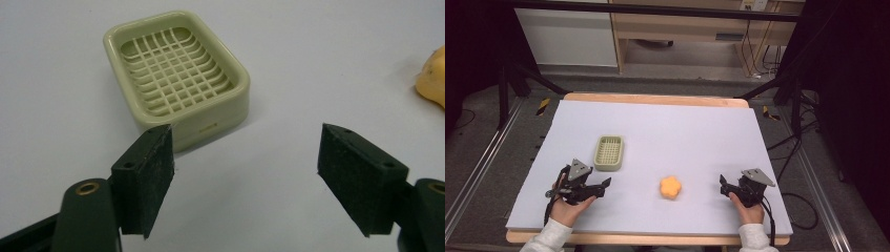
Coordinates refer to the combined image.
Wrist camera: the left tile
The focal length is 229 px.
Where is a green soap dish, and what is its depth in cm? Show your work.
Position in the image: (178, 74)
Edges: (126, 98), (228, 52)
Apparent size = √((228 − 126)² + (98 − 52)²) = 112 px
Actual size ≈ 8.2 cm
Distance from the camera = focal length × actual size / apparent size = 229 × 8.2 / 112 = 16.8 cm
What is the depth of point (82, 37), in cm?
23.9
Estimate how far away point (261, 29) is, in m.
0.25
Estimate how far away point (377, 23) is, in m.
0.26
